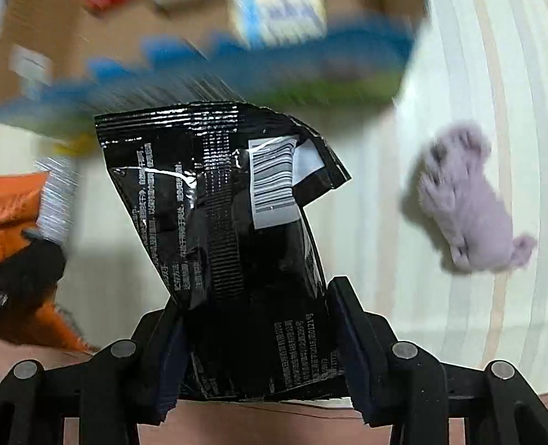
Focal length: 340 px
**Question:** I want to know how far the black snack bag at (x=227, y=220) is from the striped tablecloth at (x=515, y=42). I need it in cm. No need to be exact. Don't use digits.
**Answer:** Twenty-three centimetres.

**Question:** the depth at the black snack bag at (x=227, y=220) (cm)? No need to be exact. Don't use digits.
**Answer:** Nine centimetres.

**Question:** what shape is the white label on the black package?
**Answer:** it's roughly rectangular.

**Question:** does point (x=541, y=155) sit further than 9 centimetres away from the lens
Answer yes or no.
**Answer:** Yes.

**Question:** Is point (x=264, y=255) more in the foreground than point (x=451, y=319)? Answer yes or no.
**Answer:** Yes.

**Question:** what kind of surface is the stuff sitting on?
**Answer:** it's a pale surface with light stripes running along it.

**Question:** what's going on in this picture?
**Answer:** a black gripper is at a shiny black package with white print on the back, with a box of items behind it, a purple plush toy off to the right and something orange on the left.

